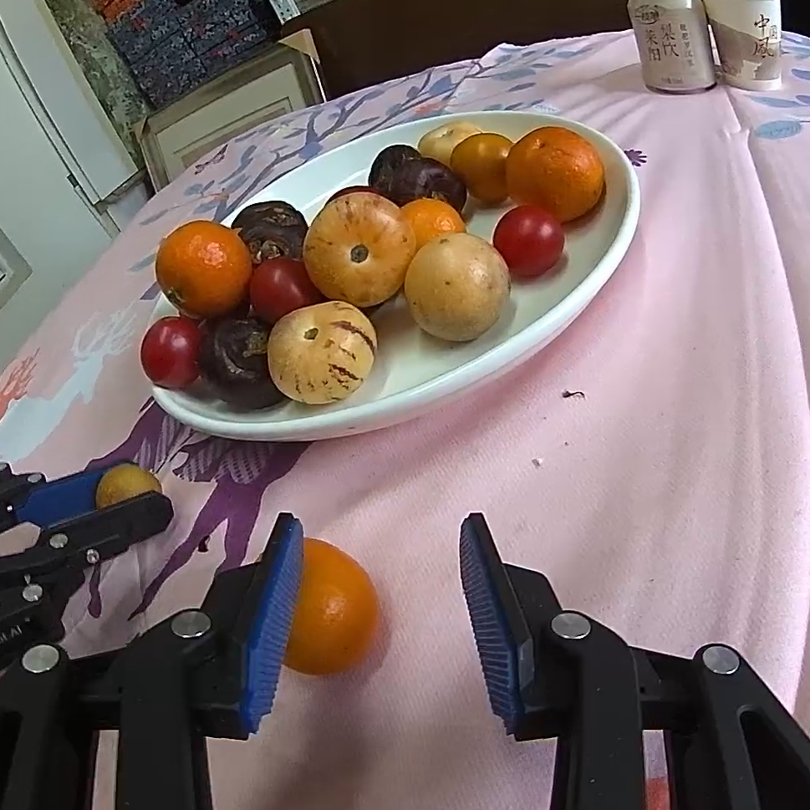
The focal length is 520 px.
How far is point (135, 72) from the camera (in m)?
1.287
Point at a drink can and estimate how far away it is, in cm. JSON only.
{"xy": [669, 22], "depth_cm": 26.4}
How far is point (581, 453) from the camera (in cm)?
15.2
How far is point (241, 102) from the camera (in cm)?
117.2
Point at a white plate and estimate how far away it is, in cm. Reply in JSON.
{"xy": [428, 384], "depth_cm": 14.9}
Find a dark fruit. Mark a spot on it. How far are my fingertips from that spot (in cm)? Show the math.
Where the fingertips would meet: at (387, 540), depth ≈ 12.9 cm
Dark fruit: at (233, 354), depth ≈ 20.1 cm
Ahead = object depth - fingertip depth = 20.1 - 12.9 = 7.2 cm
Right of the fingertips ≈ -6.1 cm
Down from the fingertips ≈ -5.4 cm
Straight-line distance = √(ahead² + right² + down²) = √(7.2² + (-6.1)² + (-5.4)²) = 10.9 cm
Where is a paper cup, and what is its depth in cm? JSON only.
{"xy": [739, 45], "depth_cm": 24.9}
